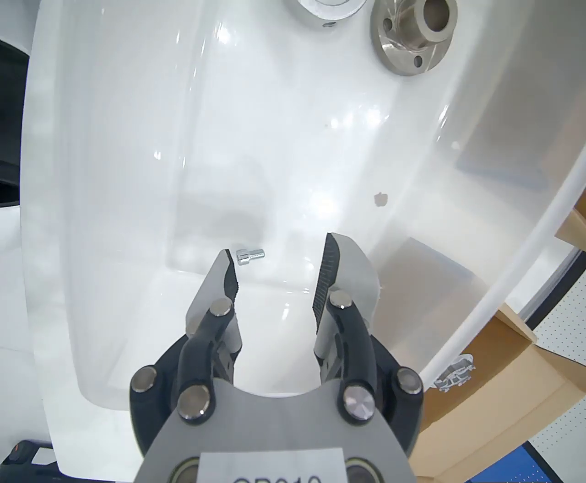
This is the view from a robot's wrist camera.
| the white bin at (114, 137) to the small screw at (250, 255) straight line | 11.9 cm. |
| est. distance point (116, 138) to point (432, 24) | 20.1 cm. |
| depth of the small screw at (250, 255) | 17.8 cm. |
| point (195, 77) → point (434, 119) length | 16.6 cm. |
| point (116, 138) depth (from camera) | 12.8 cm. |
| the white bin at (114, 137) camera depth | 12.8 cm. |
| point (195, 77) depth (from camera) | 12.3 cm. |
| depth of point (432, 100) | 15.2 cm. |
